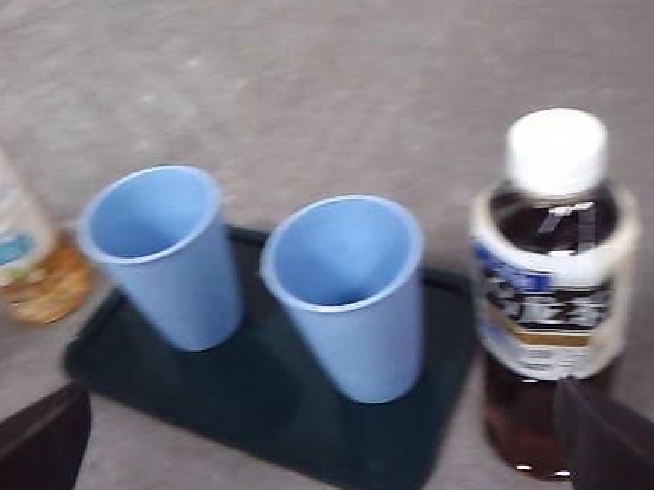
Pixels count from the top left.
Query: Of the cups or the dark bottle near <554, 292>, which would a right-moving sweep hit last?
(A) the dark bottle (B) the cups
Result: A
Query: Which way should the wrist shift in the image, left or right, to go from hovering above the dark bottle near <554, 292> to hovering above the cups?
(A) right (B) left
Result: B
Query: To focus on the dark bottle near <554, 292> instead of the cups, should a photographer set the lens farther or nearer?
(A) nearer (B) farther
Result: A
Query: A helper must lay a rope straight from the camera to one object. Which requires the longest rope, the cups or the dark bottle near <554, 292>?
(A) the dark bottle (B) the cups
Result: B
